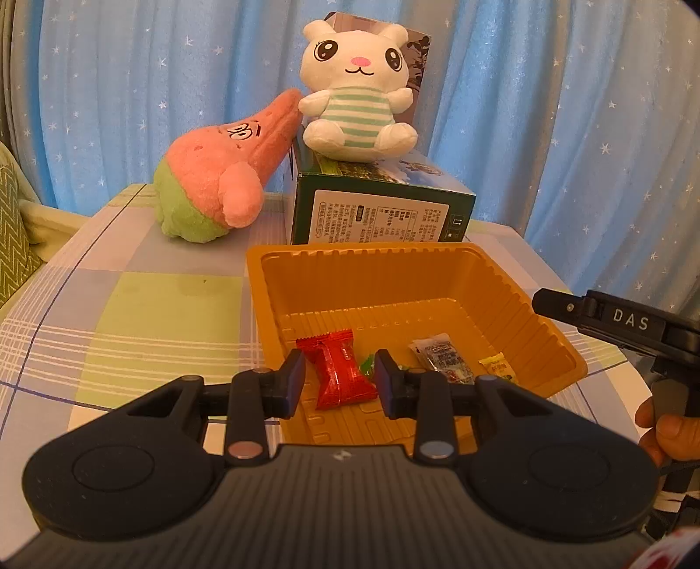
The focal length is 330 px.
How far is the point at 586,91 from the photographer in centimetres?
48.5

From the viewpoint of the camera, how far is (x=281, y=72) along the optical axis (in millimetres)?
585

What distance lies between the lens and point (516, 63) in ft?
1.623

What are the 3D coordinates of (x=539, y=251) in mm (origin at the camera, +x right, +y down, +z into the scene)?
(537, -68, 767)

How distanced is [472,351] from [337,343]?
6.33 inches

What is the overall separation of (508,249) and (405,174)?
12.59 inches

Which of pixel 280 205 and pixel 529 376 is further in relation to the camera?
pixel 280 205

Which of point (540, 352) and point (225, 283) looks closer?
point (540, 352)

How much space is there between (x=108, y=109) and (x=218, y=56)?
401mm

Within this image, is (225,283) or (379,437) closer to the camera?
(379,437)

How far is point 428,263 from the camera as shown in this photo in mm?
361

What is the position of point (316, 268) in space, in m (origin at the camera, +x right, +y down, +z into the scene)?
(-0.024, -0.008, 0.315)

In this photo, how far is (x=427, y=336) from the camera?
0.336m

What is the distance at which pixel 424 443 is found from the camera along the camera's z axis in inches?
2.43

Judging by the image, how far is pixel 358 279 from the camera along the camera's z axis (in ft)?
1.108

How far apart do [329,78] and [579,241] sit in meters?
0.732

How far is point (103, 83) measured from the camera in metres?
0.595
